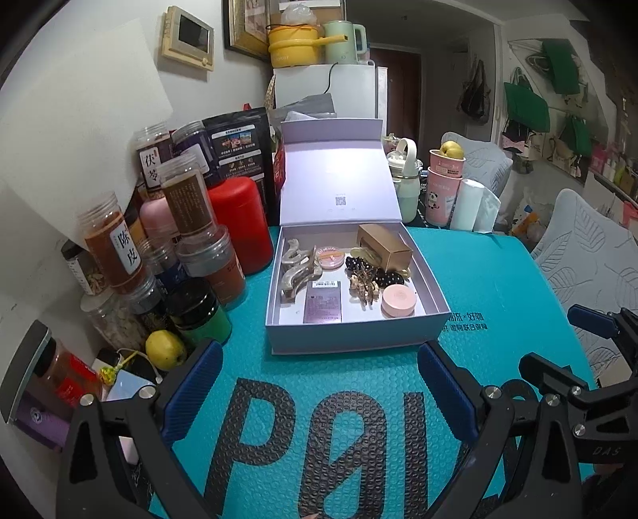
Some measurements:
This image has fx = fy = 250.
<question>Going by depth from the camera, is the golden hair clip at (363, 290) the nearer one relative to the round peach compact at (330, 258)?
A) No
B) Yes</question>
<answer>B</answer>
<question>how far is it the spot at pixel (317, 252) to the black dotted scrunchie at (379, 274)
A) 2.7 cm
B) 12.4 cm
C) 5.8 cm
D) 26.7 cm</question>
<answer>B</answer>
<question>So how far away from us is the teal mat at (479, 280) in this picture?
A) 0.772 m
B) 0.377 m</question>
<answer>B</answer>
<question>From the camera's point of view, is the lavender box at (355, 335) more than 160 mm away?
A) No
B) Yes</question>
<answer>B</answer>
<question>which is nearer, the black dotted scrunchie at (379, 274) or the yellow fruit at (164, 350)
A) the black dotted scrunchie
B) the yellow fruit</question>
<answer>B</answer>
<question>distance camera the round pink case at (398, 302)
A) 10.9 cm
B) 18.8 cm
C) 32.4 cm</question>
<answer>C</answer>
